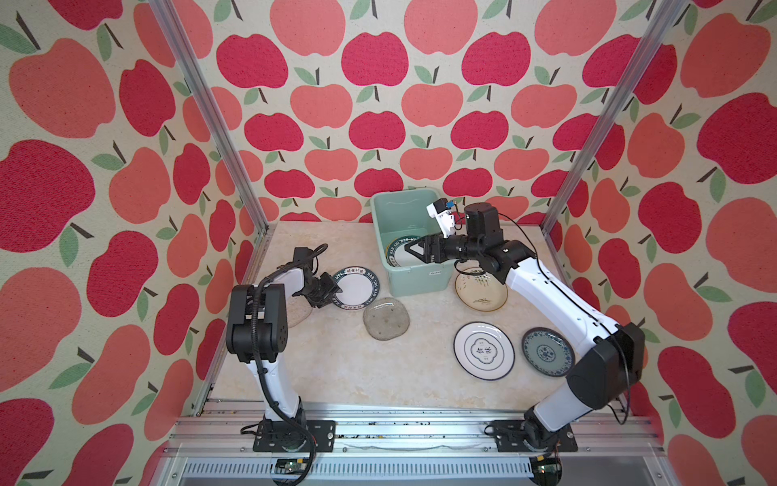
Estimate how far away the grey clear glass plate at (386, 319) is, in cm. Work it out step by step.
Endpoints: (369, 303), (402, 335)
True size: about 15.1 cm
Apparent size = sqrt((402 - 369)^2 + (335 - 303)^2) = 46 px
Focal length: about 300 px
Distance from the camera = focal length * true size / apparent size = 300 * 15.1 / 46 = 98.5 cm
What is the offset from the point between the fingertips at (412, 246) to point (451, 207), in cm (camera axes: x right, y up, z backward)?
8.5, 9.0, 6.5
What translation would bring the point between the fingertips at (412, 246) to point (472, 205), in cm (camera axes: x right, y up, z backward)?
11.9, 8.6, 12.4
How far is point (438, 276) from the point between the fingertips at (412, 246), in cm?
22.4
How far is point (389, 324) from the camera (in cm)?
95.7
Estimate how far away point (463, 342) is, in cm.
91.4
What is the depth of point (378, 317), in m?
0.973
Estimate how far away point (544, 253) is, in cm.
115.2
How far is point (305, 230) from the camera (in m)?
1.227
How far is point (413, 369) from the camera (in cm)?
86.6
